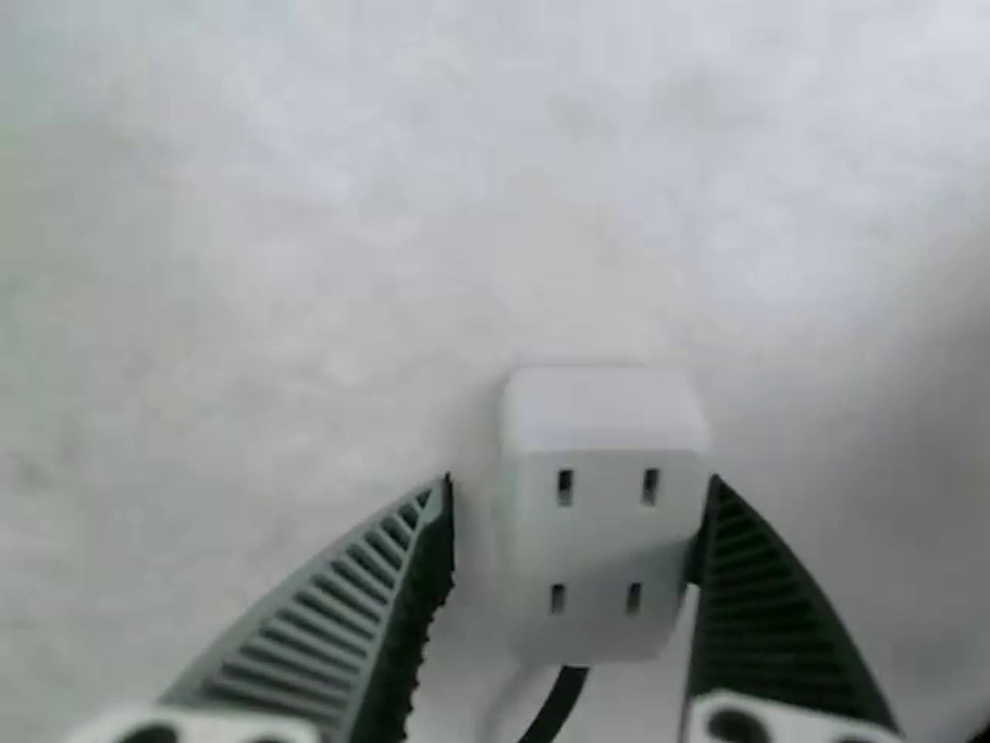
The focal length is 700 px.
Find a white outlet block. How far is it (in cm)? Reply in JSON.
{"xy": [602, 420], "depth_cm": 9.5}
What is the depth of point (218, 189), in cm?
9.5
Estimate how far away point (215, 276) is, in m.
0.10
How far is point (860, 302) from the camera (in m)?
0.11
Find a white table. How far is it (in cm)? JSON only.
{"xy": [311, 232], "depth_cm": 9.8}
